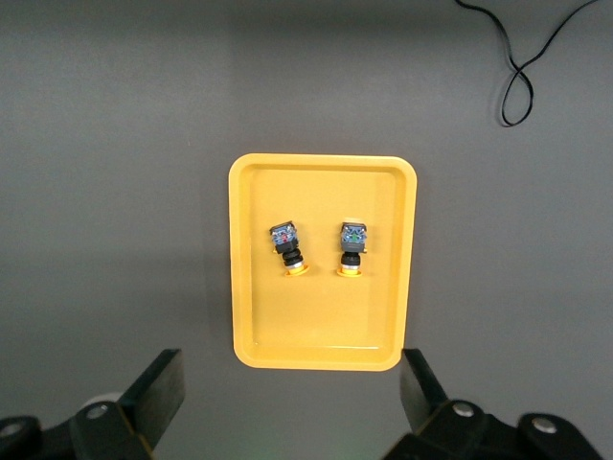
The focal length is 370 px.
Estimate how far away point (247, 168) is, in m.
0.525
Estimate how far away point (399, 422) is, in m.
0.632
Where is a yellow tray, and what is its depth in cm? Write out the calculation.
Pixel: (316, 320)
Opposite edges: (317, 368), (323, 155)
Apparent span = √((323 − 317)² + (368 − 155)²) = 213 px
True span ≈ 33.0 cm
Depth = focal length × true span ÷ apparent span = 370 × 33.0 ÷ 213 = 57.3 cm
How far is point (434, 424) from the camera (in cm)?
10.0
